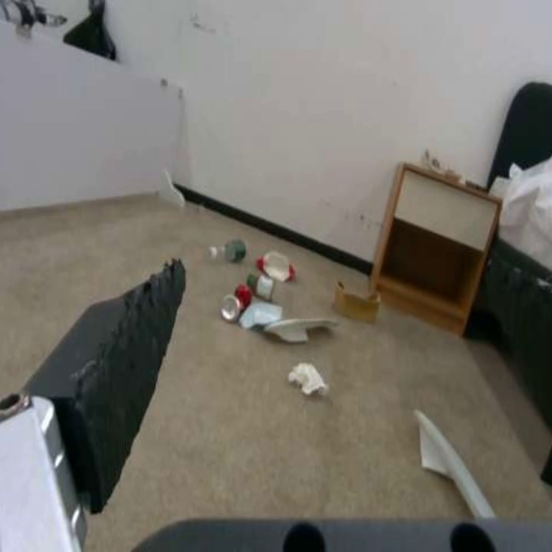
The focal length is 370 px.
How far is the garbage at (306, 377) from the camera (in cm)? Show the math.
Real size ≈ 8.9 cm
Edges: (294, 368), (326, 393)
Apparent size = √((326 - 294)² + (393 - 368)²) = 41 px
Depth = focal length · real size / apparent size = 370 · 8.9 / 41 = 80.3 cm
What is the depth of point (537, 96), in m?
1.573
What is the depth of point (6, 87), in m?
1.032
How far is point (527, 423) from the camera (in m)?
1.067
